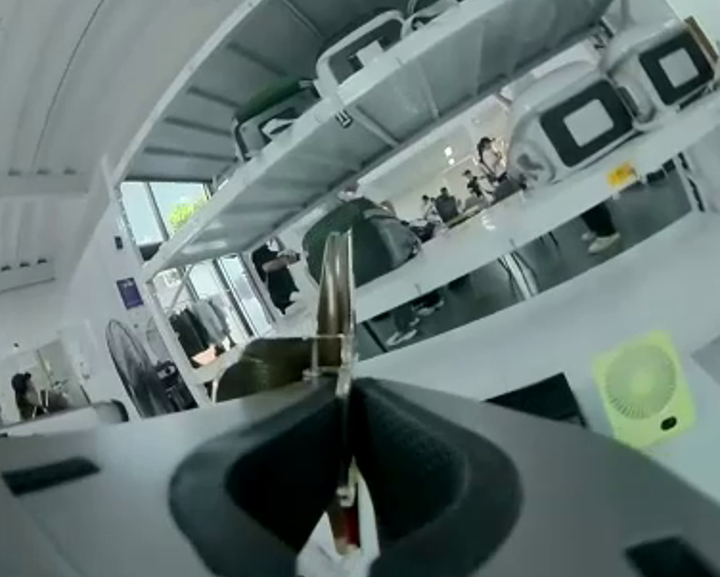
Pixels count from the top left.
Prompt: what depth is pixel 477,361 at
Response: 91.7 cm

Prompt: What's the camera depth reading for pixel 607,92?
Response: 47.0 cm

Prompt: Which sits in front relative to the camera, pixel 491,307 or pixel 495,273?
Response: pixel 491,307

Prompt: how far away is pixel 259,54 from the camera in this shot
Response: 72.6 cm

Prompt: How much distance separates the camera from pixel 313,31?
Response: 72.9 cm

